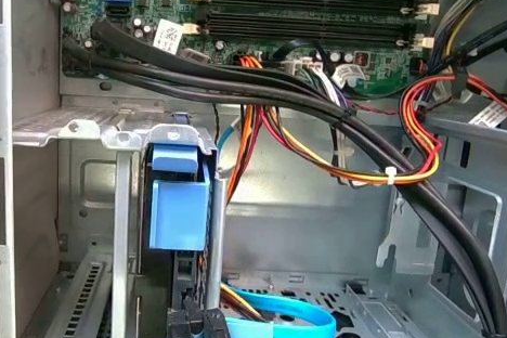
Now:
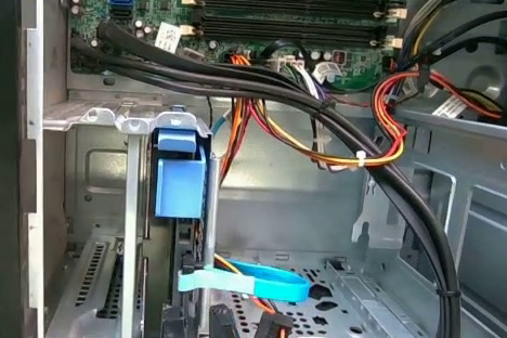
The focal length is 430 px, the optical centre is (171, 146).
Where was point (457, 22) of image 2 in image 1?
[495, 19]
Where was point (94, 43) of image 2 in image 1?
[88, 44]
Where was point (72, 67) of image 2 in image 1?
[64, 70]
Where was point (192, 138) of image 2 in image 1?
[193, 155]
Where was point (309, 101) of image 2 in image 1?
[329, 108]
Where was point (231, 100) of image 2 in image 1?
[240, 107]
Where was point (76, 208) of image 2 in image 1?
[70, 224]
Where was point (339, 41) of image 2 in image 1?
[362, 41]
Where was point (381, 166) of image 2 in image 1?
[414, 184]
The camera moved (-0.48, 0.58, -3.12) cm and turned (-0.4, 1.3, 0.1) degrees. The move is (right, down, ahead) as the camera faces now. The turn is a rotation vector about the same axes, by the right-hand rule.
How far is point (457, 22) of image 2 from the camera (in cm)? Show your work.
In image 1: (495, 19)
Lens distortion: too large to triangulate
Estimated depth: about 32.4 cm
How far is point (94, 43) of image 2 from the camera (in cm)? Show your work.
In image 1: (88, 44)
Lens distortion: small
Corrected for the turn = (88, 44) rotated by (0.4, -1.3, -0.1) degrees = (78, 40)
Parallax in x = 78 - 94 = -16 px
Pixels from centre = 78 - 171 = -93 px
Depth = (focal length * move right - pixels from centre * move ahead) / parallax = (430 * (-0.48) - (-93) * (-3.12)) / (-16) = (-206.4 - 290.16) / (-16) = -496.56 / (-16) = 31.0 cm
